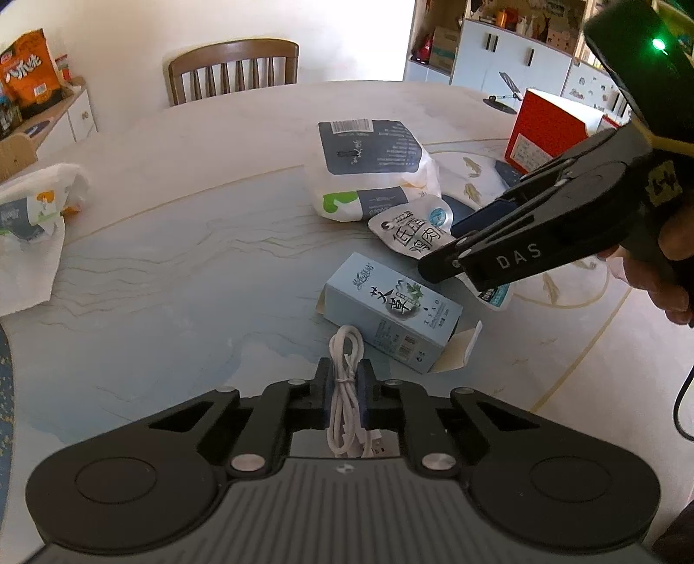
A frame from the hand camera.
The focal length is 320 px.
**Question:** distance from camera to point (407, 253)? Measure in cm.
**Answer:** 22.2

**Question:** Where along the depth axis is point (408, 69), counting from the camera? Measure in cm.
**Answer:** 256.9

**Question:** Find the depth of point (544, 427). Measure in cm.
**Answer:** 6.4

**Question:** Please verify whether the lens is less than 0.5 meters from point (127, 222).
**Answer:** yes

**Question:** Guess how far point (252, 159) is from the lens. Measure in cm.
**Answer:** 31.1

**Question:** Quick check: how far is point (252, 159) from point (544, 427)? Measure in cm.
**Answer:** 33.3

